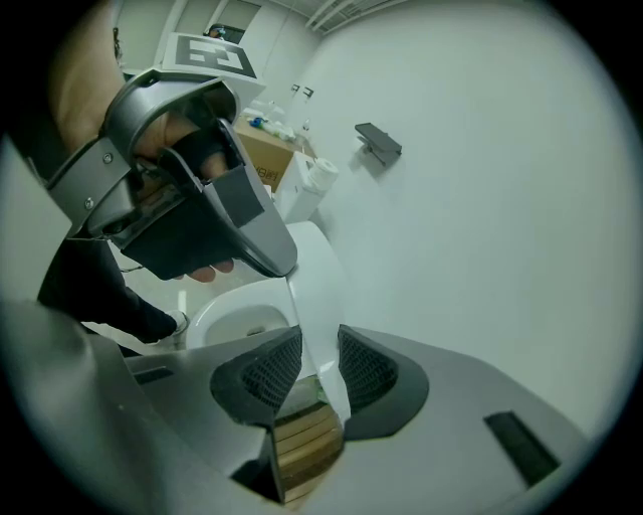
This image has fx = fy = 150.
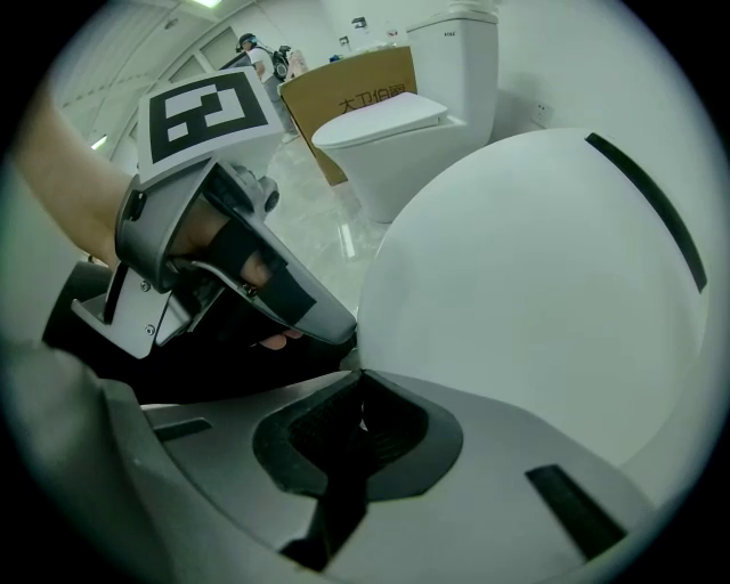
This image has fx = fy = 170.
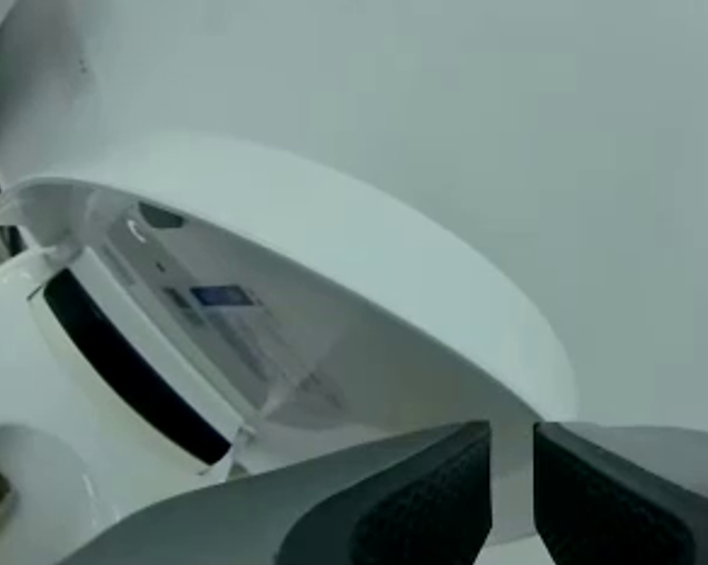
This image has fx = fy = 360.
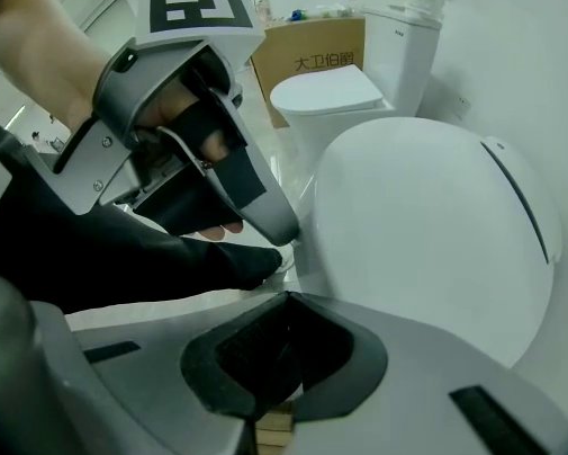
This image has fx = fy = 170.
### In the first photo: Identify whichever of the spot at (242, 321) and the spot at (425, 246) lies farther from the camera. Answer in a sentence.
Between the spot at (242, 321) and the spot at (425, 246), the greater distance from the camera belongs to the spot at (242, 321).

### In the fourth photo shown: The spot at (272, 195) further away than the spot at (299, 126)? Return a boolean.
False

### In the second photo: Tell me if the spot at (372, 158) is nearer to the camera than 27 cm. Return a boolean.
False

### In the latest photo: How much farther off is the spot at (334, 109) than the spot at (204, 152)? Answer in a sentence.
The front-to-back separation from the spot at (204, 152) back to the spot at (334, 109) is 41.9 cm.

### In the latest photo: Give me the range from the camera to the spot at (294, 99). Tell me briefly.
The depth at the spot at (294, 99) is 56.1 cm.

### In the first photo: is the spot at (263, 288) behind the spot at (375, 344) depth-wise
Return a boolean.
True

